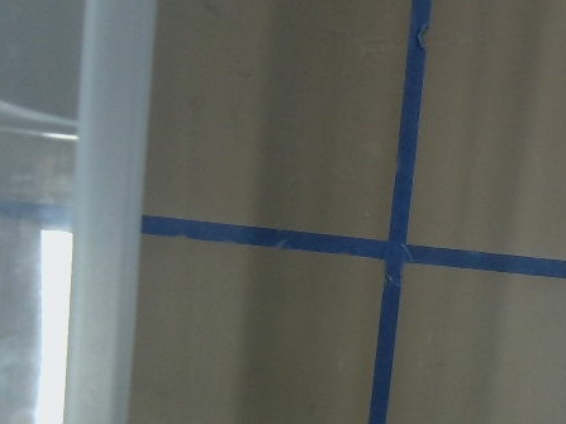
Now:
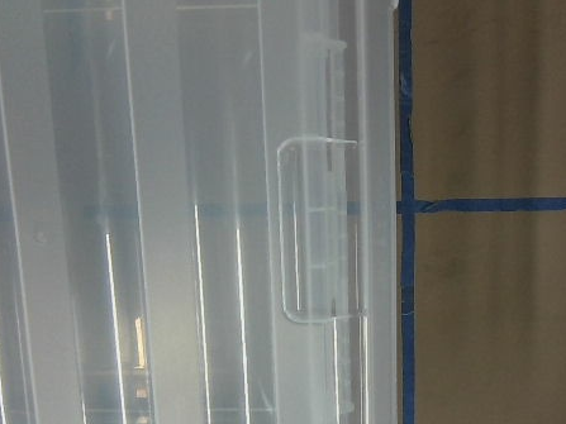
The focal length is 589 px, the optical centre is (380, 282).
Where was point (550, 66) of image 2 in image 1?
[164, 30]
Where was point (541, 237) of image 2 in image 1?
[143, 272]
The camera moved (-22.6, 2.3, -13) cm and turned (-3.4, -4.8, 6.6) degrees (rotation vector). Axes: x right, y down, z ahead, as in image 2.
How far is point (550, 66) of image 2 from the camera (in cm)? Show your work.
Match in image 1: (164, 30)
Lens distortion: small
Without the rotation = (164, 30) rotated by (3.4, 4.8, -6.6) degrees = (184, 20)
Shift in x = 184 - 550 = -366 px
Pixels from centre = 184 - 380 = -196 px
Depth = (focal length * move right - pixels from centre * move ahead) / shift = (589 * (-22.6) - (-196) * (-13)) / (-366) = (-13311.4 - 2548) / (-366) = -15859.4 / (-366) = 43.3 cm
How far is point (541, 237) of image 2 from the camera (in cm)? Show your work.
Match in image 1: (143, 272)
Lens distortion: small
Without the rotation = (143, 272) rotated by (3.4, 4.8, -6.6) degrees = (197, 262)
Shift in x = 197 - 541 = -344 px
Pixels from centre = 197 - 380 = -183 px
Depth = (focal length * move right - pixels from centre * move ahead) / shift = (589 * (-22.6) - (-183) * (-13)) / (-344) = (-13311.4 - 2379) / (-344) = -15690.4 / (-344) = 45.6 cm
